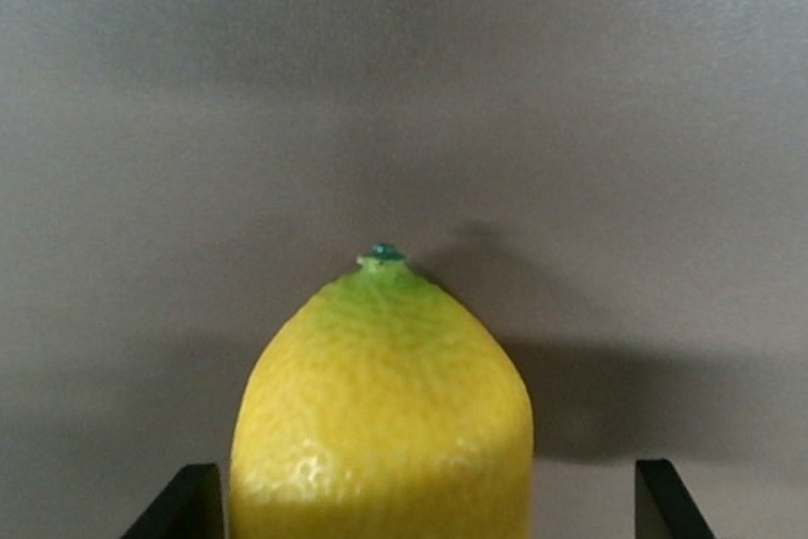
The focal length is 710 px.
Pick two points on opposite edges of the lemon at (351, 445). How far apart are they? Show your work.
True size ≈ 5.4 cm
Edge pixels: (233, 445), (531, 445)
Apparent size = 531 − 233 = 298 px
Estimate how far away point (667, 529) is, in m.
0.12
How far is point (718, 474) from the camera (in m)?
0.17
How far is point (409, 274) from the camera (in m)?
0.14
